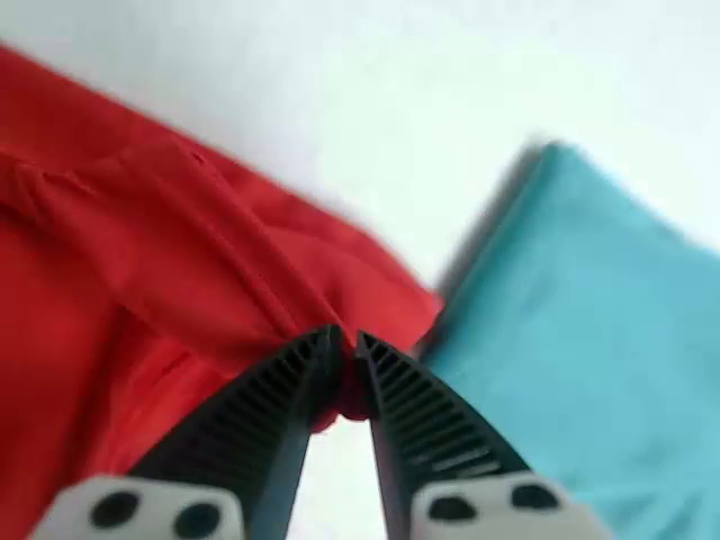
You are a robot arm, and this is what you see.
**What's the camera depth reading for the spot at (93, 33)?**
17.7 centimetres.

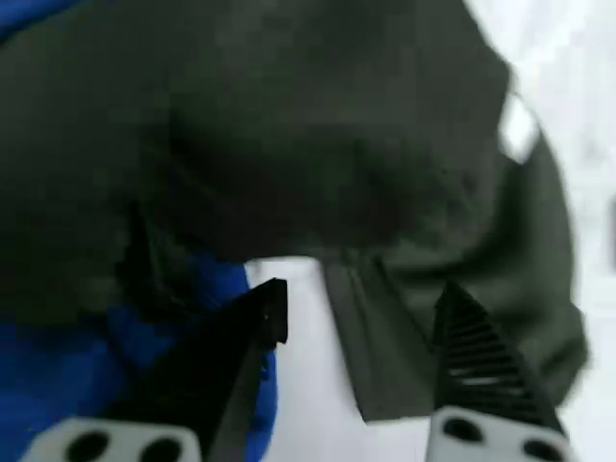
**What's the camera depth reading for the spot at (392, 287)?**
17.3 centimetres.

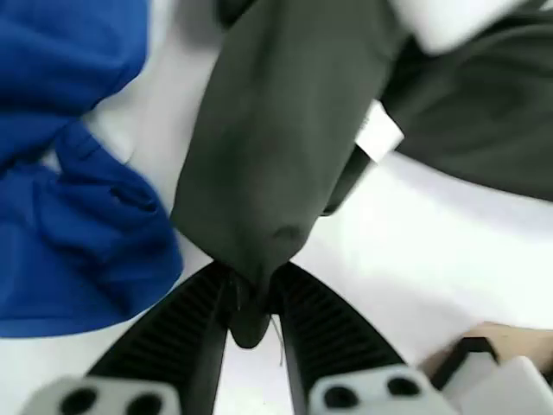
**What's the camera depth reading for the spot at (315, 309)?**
10.3 centimetres.

